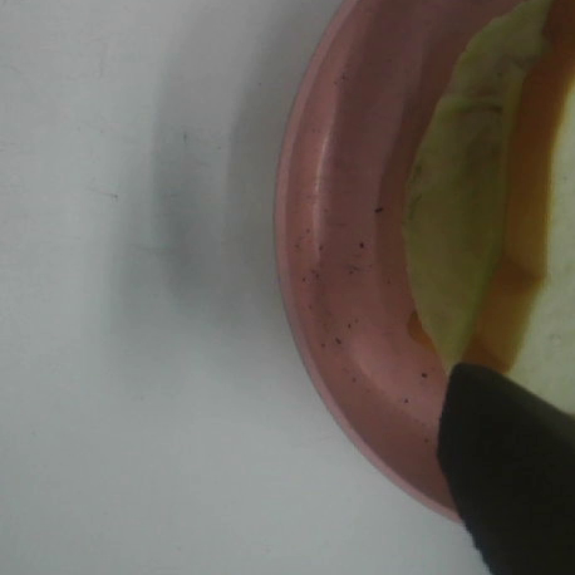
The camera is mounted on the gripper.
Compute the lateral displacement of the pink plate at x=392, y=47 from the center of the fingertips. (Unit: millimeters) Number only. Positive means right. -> 61
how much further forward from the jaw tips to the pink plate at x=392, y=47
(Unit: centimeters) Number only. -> 10.1
